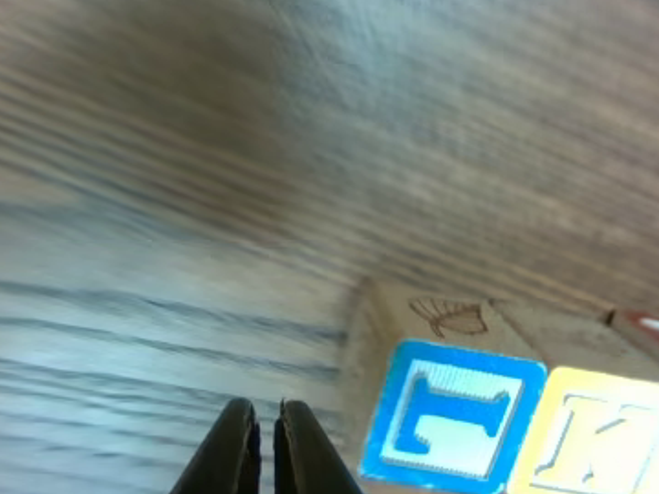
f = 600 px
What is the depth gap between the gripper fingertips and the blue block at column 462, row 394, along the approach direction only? About 0.014 metres
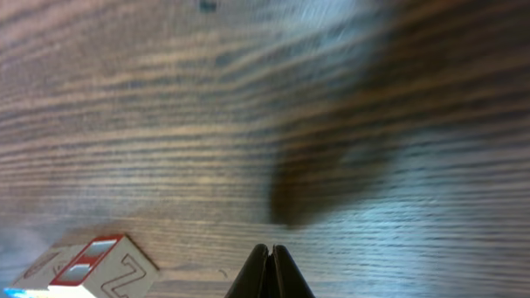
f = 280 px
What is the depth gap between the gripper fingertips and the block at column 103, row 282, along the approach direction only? About 0.022 metres
